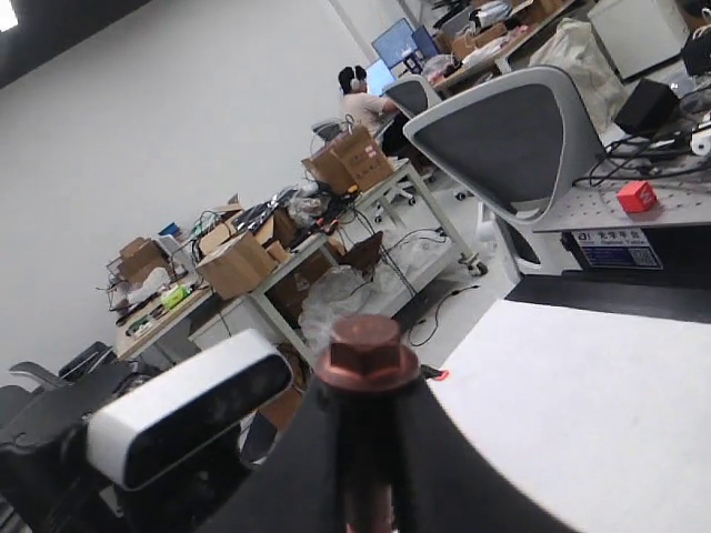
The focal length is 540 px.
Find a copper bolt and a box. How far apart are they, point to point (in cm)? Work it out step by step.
Copper bolt: pixel (367, 360), depth ≈ 9.6 cm
Box: pixel (240, 263), depth ≈ 203.3 cm
Offset in the image plane ≈ 45.4 cm
Depth offset = 203.3 − 9.6 = 193.7 cm
Distance = √(offset in the image plane² + depth offset²) = √(45.4² + 193.7²) = 198.9 cm
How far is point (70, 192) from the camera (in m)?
3.135
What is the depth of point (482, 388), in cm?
70.4
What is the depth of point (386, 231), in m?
2.946
